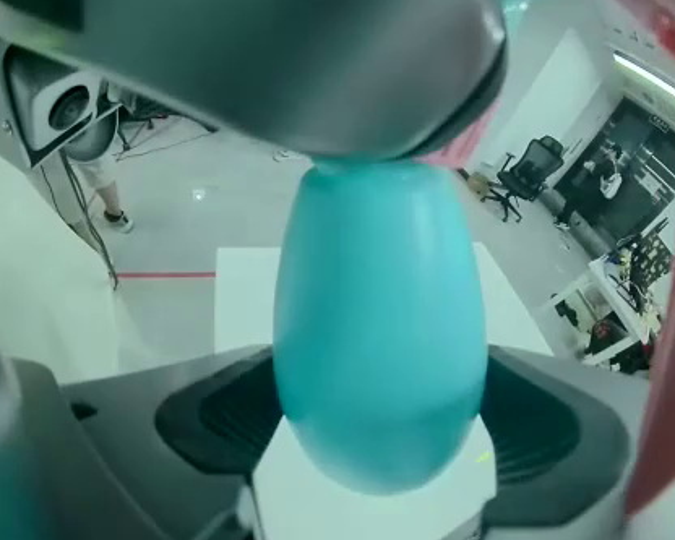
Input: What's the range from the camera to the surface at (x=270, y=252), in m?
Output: About 0.529 m from the camera.
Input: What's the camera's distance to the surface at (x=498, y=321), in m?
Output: It's roughly 0.581 m from the lens.
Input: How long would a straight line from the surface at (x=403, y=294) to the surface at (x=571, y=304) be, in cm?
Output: That's roughly 293.3 cm.
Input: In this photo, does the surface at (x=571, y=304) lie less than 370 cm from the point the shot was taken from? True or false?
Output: true
